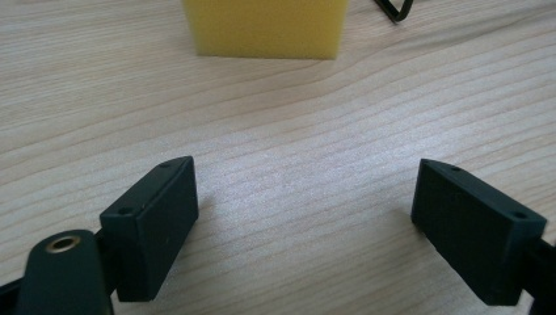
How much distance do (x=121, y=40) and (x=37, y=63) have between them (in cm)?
4.0

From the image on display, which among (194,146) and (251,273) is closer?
(251,273)

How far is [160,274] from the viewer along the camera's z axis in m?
0.069

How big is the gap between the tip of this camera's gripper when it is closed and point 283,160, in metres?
0.010

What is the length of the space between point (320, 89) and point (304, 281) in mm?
82

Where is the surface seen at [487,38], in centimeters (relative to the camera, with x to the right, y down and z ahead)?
(11.1, -6.3, 15.0)

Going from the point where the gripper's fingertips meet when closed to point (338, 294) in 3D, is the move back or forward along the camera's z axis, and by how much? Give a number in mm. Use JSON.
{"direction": "back", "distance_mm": 22}

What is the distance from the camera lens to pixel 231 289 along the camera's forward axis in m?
0.092

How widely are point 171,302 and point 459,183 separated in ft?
0.302

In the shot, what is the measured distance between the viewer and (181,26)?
151 millimetres

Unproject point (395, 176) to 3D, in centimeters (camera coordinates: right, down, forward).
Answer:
(4.6, 0.7, 11.2)

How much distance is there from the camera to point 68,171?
11.1 cm

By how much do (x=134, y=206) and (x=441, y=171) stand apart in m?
0.080

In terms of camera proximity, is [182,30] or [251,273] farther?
[182,30]

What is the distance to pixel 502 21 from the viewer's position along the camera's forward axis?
0.512 ft

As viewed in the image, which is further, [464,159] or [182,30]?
[182,30]

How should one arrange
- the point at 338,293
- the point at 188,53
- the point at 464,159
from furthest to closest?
1. the point at 188,53
2. the point at 464,159
3. the point at 338,293

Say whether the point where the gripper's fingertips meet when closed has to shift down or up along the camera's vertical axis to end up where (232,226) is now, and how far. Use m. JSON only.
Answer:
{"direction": "down", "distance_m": 0.017}

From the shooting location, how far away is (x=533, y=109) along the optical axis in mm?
128

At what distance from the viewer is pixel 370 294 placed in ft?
0.302

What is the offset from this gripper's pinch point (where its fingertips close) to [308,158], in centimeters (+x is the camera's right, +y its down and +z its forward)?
(0.3, -0.7, 0.1)

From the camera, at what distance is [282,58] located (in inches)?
5.52

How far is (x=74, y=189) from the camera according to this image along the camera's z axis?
107 millimetres

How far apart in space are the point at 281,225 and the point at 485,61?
5.20 inches

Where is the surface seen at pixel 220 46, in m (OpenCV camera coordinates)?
(-0.027, -0.053, 0.135)

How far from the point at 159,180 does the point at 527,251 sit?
8.8 centimetres

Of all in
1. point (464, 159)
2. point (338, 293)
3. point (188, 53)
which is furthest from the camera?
point (188, 53)
